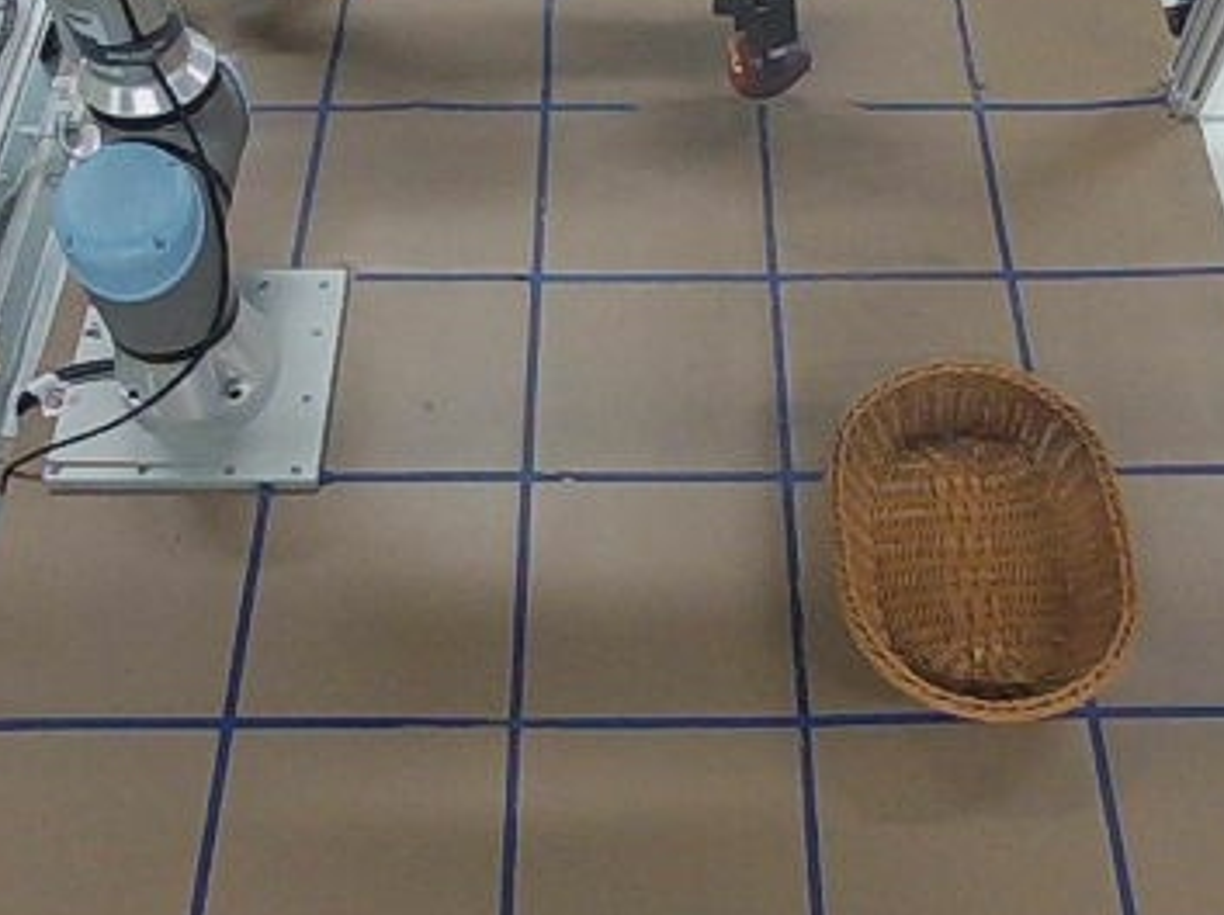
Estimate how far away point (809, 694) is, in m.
1.075
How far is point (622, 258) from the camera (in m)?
1.315
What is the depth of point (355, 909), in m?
0.992
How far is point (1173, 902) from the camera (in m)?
0.984
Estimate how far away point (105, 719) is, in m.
1.065
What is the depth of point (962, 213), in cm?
134.2
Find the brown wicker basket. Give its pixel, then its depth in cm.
(986, 538), 112.2 cm
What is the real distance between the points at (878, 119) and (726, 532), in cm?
55.4
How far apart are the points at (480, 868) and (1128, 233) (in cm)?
91.0
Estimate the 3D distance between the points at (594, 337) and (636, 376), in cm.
6.4
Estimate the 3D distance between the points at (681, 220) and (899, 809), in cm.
65.7
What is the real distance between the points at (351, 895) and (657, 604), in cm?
34.7
